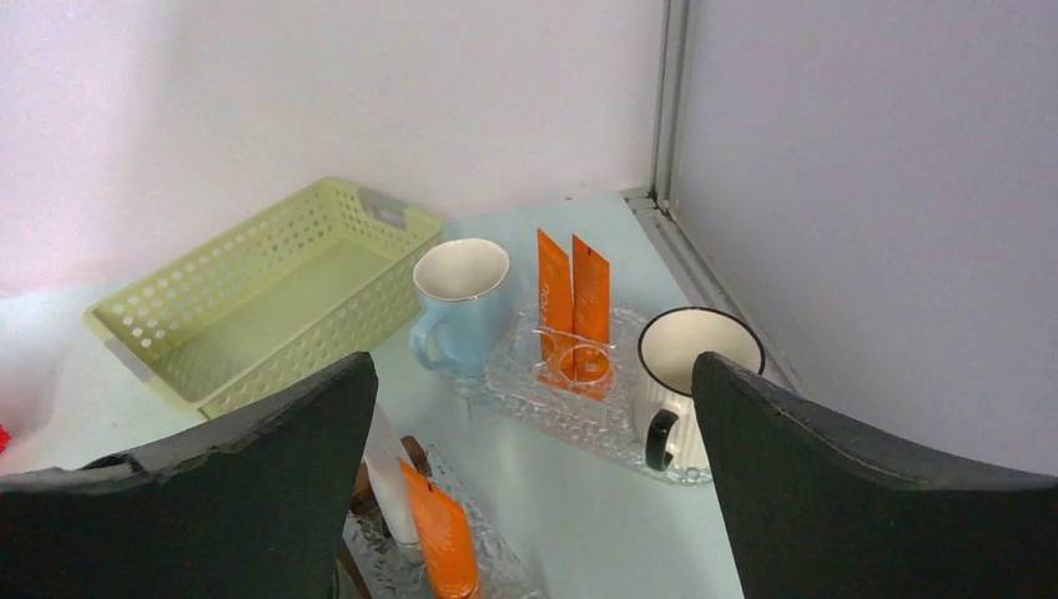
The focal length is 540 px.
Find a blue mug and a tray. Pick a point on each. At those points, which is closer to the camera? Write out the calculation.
Blue mug: at (461, 271), depth ~ 48.2 cm
Tray: at (288, 293), depth ~ 62.1 cm
Depths: 48.2 < 62.1
Answer: blue mug
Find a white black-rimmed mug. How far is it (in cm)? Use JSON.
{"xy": [689, 331], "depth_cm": 41.5}
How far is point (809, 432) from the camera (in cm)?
8.9
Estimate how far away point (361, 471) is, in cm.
34.6
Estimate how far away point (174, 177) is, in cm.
62.4
